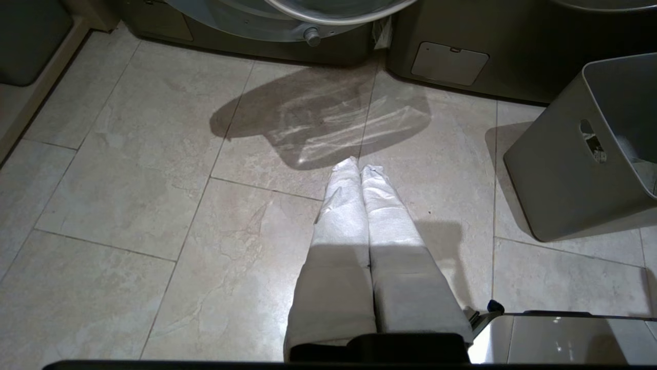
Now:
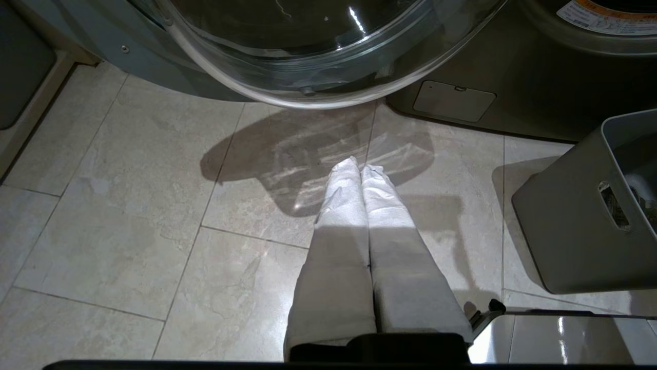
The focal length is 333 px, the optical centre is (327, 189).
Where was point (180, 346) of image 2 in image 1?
[190, 284]
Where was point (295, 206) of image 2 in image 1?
[300, 161]
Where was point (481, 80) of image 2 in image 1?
[475, 40]
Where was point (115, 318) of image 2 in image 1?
[130, 258]
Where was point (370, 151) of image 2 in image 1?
[370, 112]
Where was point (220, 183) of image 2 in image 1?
[229, 139]
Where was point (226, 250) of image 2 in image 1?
[234, 198]
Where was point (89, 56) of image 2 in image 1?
[104, 22]
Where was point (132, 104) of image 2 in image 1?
[145, 67]
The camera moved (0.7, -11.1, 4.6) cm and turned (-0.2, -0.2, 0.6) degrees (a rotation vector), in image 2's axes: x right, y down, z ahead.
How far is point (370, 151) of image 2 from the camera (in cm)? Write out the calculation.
Same point in image 1: (370, 112)
Lens distortion: small
Without the rotation = (370, 112) rotated by (0.2, 0.2, -0.6) degrees = (370, 110)
Shift in y = 110 - 151 = -41 px
Pixels from centre = 110 - 189 = -79 px
Depth = (focal length · move down - pixels from centre · move ahead) / shift = (333 · (-11.1) - (-79) · 4.6) / (-41) = (-3696.3 - (-363.4)) / (-41) = -3332.9 / (-41) = 81.3 cm
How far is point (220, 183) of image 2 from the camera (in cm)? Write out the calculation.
Same point in image 1: (229, 139)
Lens distortion: small
Without the rotation = (229, 139) rotated by (0.2, 0.2, -0.6) degrees = (230, 139)
Shift in y = 139 - 183 = -44 px
Pixels from centre = 139 - 189 = -50 px
Depth = (focal length · move down - pixels from centre · move ahead) / shift = (333 · (-11.1) - (-50) · 4.6) / (-44) = (-3696.3 - (-230)) / (-44) = -3466.3 / (-44) = 78.8 cm
